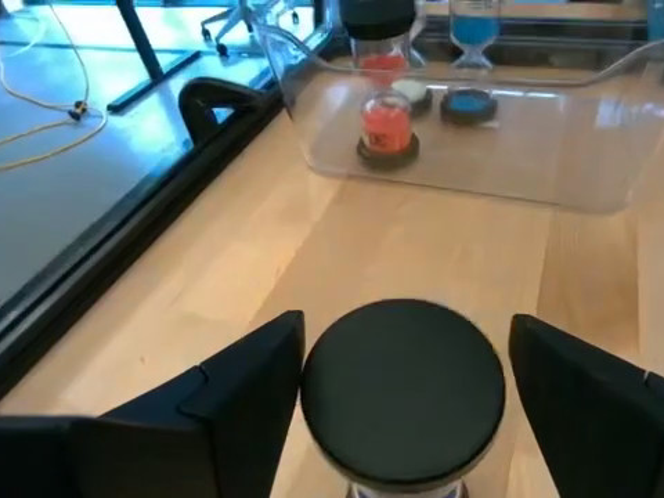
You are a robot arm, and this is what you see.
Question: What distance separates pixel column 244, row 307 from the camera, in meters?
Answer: Maybe 0.255 m.

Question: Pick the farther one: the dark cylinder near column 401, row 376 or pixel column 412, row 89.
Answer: The farther one is pixel column 412, row 89.

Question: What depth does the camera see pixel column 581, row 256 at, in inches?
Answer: Somewhere near 9.5 in.

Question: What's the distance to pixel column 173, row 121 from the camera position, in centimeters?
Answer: Approximately 234.7 cm.

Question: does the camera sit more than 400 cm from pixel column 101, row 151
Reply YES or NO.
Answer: NO

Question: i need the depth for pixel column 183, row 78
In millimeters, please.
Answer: I'd estimate 2693 mm.

